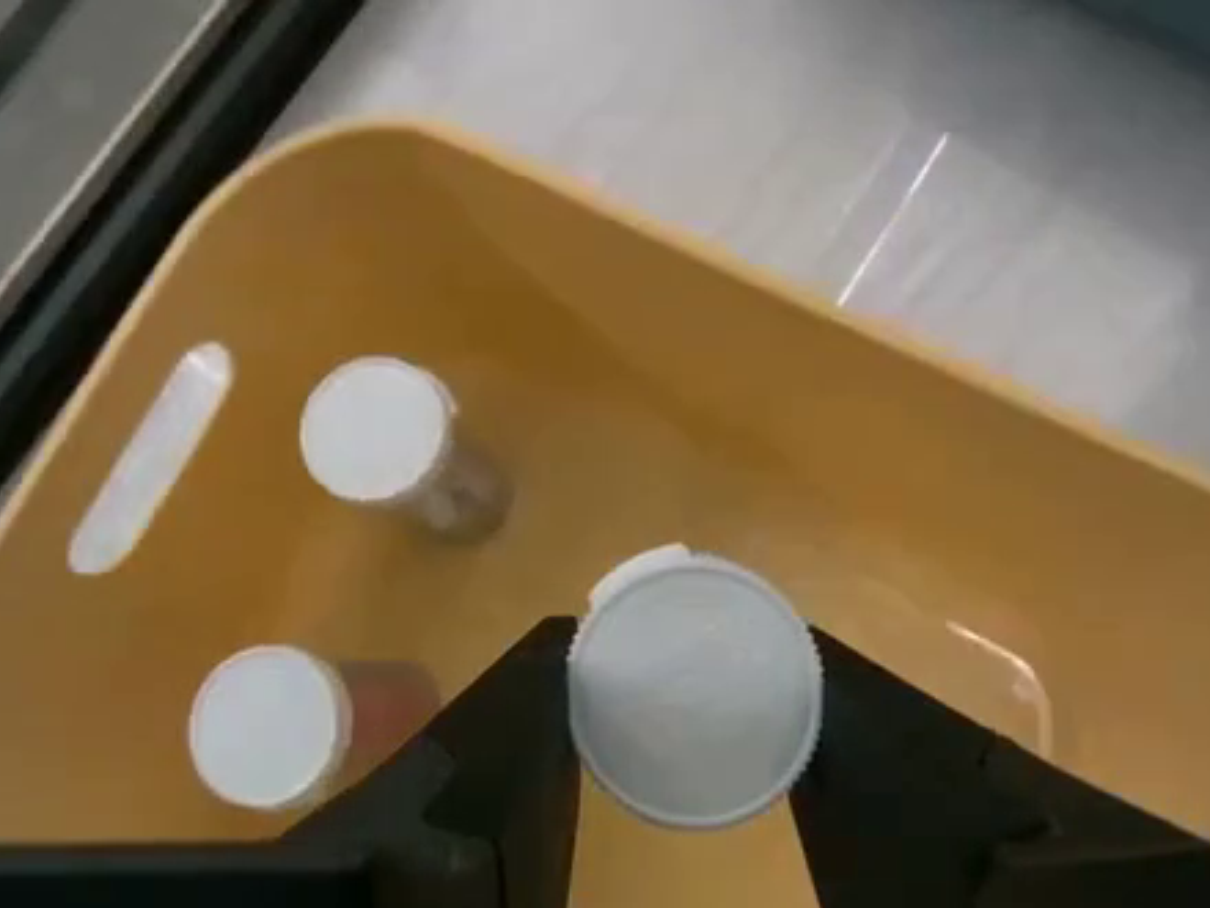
The white-capped medicine bottle seen at (697, 689) has a width of 2.6 centimeters.
Comparing how far the slotted handle seen at (152, 460) and the white-capped medicine bottle seen at (697, 689) are from the camera, the farther is the slotted handle.
